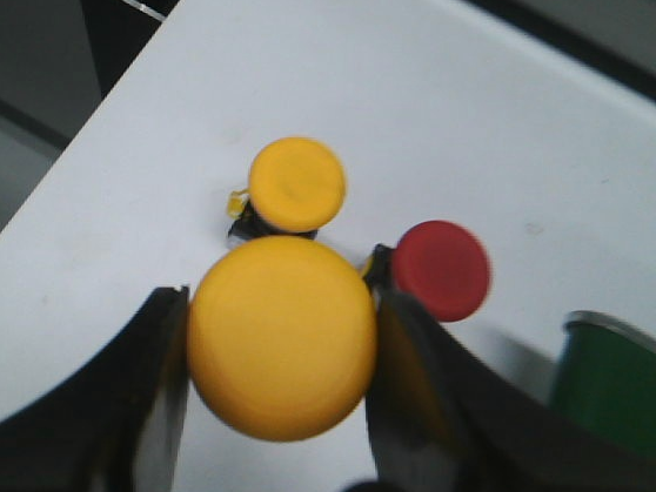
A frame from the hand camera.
I'm curious how wide the yellow button @ 283,322 is. (in cm)
Roughly 3.8 cm
between the red button @ 440,263 and the yellow button @ 283,322 which is further from camera
The red button
How far apart are the yellow button @ 283,322 and the red button @ 440,263 in real space, point to point? (in cm)
Roughly 11.6 cm
